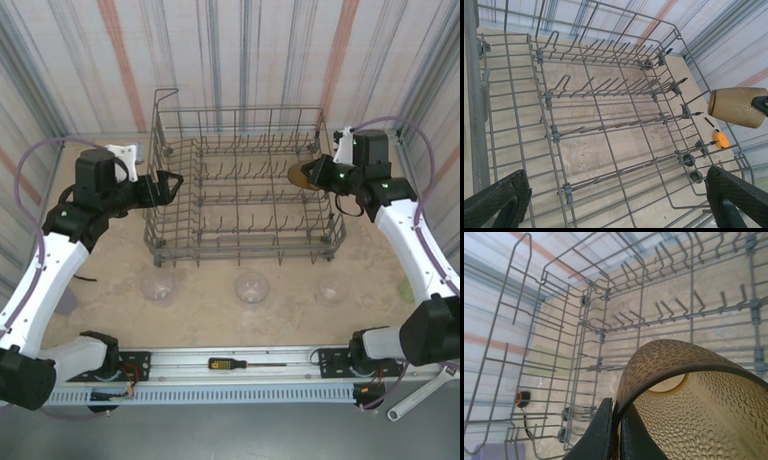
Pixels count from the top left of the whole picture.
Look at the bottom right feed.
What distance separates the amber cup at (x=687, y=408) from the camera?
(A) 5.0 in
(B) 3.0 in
A
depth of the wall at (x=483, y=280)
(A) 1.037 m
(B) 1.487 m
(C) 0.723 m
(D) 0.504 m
C
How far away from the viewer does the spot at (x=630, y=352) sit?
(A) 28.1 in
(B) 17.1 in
B
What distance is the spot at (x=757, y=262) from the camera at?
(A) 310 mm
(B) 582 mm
A
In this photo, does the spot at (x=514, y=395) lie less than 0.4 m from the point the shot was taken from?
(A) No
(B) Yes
A
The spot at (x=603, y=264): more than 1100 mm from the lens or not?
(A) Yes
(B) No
B
